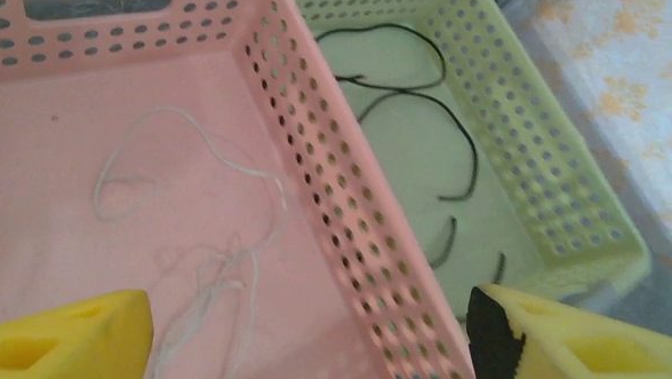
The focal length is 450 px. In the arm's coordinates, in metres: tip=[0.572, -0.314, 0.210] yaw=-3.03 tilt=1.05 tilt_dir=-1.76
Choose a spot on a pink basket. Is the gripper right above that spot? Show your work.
Pink basket: at (318, 154)
Where the gripper would land: (152, 366)
Error right in the image ≈ 0.075 m
Error up in the image ≈ 0.121 m
Image right, in the arm's axes = (cos(yaw), sin(yaw)) = (cos(-3.03), sin(-3.03)) = (-0.994, -0.111)
Image up, in the arm's axes = (-sin(yaw), cos(yaw)) = (0.111, -0.994)
Move = error right · image right + error up · image up = 0.075 · (-0.994, -0.111) + 0.121 · (0.111, -0.994) = (-0.061, -0.129) m
Target = tip + move = (0.572, -0.314) + (-0.061, -0.129) = (0.511, -0.443) m
Distance to move = √((-0.061)² + (-0.129)²) = 0.143 m
Lined up (within 0.02 m)? 0.143 ≥ 0.02, so no
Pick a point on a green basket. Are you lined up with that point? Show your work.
Green basket: at (535, 154)
Where the gripper would land: (152, 366)
Error right in the image ≈ 0.284 m
Error up in the image ≈ 0.169 m
Image right, in the arm's axes = (cos(yaw), sin(yaw)) = (cos(-3.03), sin(-3.03)) = (-0.994, -0.111)
Image up, in the arm's axes = (-sin(yaw), cos(yaw)) = (0.111, -0.994)
Move = error right · image right + error up · image up = 0.284 · (-0.994, -0.111) + 0.169 · (0.111, -0.994) = (-0.264, -0.200) m
Target = tip + move = (0.572, -0.314) + (-0.264, -0.200) = (0.308, -0.514) m
Distance to move = √((-0.264)² + (-0.200)²) = 0.331 m
Lined up (within 0.02 m)? 0.331 ≥ 0.02, so no
